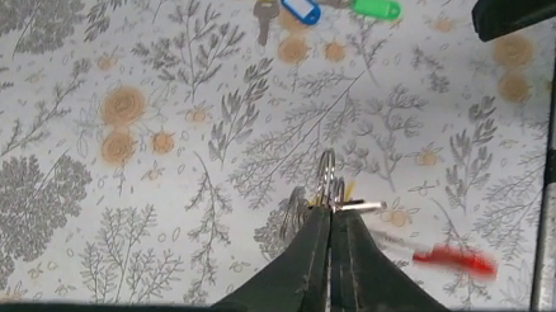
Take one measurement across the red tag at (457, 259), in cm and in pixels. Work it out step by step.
Physical span ≈ 5.7 cm
Edges: (423, 251), (496, 268)
Span in the image = √((496 − 423)² + (268 − 251)²) = 75 px
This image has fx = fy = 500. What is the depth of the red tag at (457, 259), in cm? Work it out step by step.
Distance = focal length × physical span / span in the image = 500 × 5.7 / 75 = 38.0 cm
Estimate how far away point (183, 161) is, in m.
0.417
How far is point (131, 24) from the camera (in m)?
0.477
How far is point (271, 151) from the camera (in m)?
0.420
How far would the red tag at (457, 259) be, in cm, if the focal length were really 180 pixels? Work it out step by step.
Distance = focal length × physical span / span in the image = 180 × 5.7 / 75 = 13.7 cm
